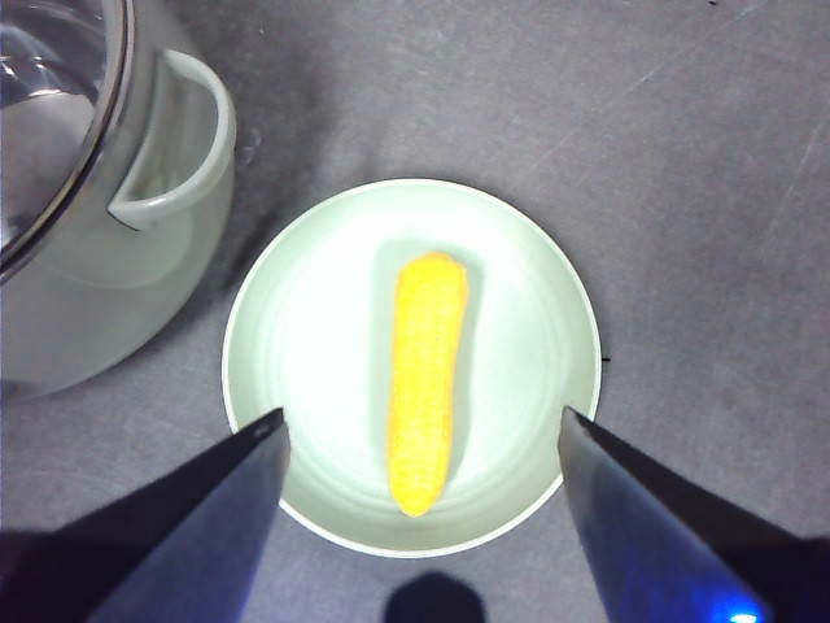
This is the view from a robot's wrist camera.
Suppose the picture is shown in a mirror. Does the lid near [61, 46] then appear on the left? no
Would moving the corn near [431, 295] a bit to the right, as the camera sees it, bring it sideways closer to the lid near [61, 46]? no
